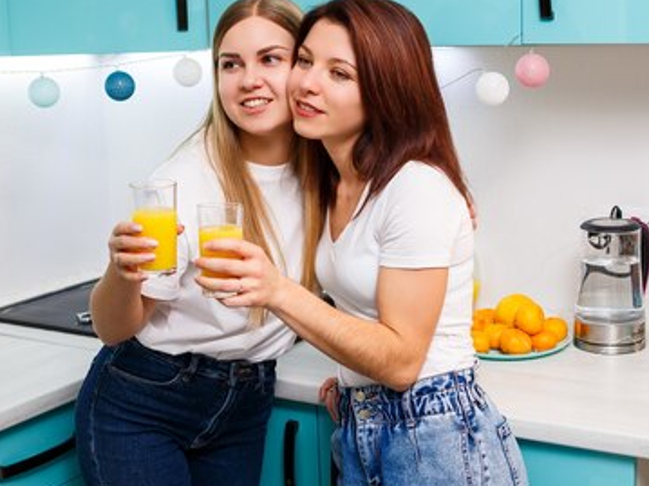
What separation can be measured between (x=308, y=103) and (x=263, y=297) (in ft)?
1.05

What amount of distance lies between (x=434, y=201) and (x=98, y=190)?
1494mm

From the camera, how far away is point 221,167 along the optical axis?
186cm

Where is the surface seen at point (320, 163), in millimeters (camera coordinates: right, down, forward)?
(-6, -131, 1884)

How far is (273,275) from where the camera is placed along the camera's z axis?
155 cm

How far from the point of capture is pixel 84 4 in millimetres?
2324

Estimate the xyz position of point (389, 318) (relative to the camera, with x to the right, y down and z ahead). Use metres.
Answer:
(0.09, 0.11, 1.59)

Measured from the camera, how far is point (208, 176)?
1.86 metres

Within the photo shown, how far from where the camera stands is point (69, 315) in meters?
2.52

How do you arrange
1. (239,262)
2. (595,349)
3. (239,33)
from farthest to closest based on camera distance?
(595,349), (239,33), (239,262)

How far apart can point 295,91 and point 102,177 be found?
132 centimetres

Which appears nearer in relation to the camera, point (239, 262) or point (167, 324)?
point (239, 262)

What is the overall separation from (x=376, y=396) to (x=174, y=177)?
1.58ft

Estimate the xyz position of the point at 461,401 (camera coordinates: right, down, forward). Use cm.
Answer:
(20, 24, 169)

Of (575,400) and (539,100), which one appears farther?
(539,100)

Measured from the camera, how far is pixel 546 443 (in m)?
1.86

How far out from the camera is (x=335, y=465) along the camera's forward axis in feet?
6.63

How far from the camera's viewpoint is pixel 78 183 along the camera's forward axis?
286 centimetres

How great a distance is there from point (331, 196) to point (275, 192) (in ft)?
0.33

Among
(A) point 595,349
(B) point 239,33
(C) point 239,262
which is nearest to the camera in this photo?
(C) point 239,262

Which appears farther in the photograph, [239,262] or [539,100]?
[539,100]

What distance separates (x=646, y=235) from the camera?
7.29 ft

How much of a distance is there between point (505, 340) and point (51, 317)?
0.99 meters
